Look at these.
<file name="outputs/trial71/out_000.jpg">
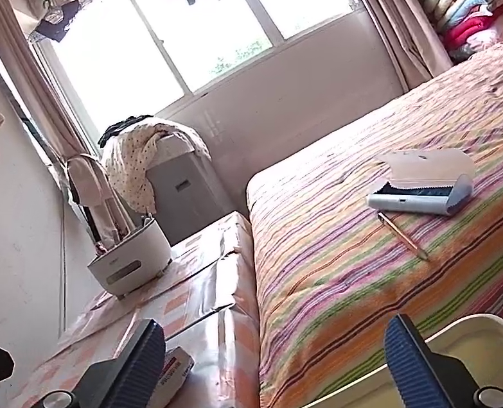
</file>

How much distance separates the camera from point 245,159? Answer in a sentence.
The distance from the camera to point 245,159 is 286 cm.
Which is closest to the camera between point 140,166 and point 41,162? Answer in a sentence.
In the depth comparison of point 140,166 and point 41,162, the closer one is point 41,162.
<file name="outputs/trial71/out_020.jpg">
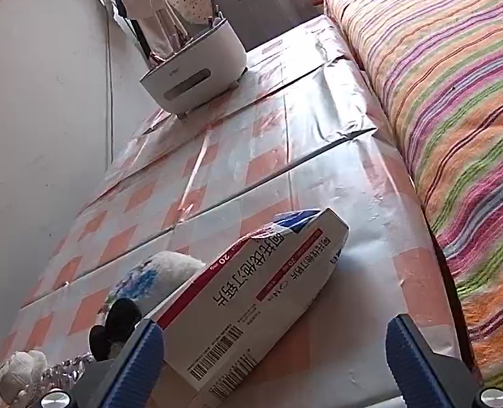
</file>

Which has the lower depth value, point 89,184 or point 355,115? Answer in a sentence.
In the depth comparison of point 89,184 and point 355,115, the closer one is point 355,115.
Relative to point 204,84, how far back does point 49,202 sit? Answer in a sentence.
The range offset of point 49,202 beyond point 204,84 is 18 cm.
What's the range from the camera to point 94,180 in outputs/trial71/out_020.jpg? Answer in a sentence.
The camera sees point 94,180 in outputs/trial71/out_020.jpg at a depth of 108 cm.
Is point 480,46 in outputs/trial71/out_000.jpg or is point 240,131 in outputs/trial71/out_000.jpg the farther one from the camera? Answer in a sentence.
Checking point 480,46 in outputs/trial71/out_000.jpg against point 240,131 in outputs/trial71/out_000.jpg, the farther from the camera turns out to be point 240,131 in outputs/trial71/out_000.jpg.
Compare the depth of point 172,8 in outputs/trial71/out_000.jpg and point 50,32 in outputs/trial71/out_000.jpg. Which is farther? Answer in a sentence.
Between point 172,8 in outputs/trial71/out_000.jpg and point 50,32 in outputs/trial71/out_000.jpg, the object deeper in the scene is point 172,8 in outputs/trial71/out_000.jpg.
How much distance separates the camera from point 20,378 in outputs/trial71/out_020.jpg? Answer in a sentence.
Point 20,378 in outputs/trial71/out_020.jpg sits 30 cm from the camera.
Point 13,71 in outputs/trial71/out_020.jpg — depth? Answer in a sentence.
The camera sees point 13,71 in outputs/trial71/out_020.jpg at a depth of 92 cm.
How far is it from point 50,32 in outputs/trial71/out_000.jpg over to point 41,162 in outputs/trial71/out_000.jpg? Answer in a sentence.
The distance of point 50,32 in outputs/trial71/out_000.jpg from point 41,162 in outputs/trial71/out_000.jpg is about 83 cm.
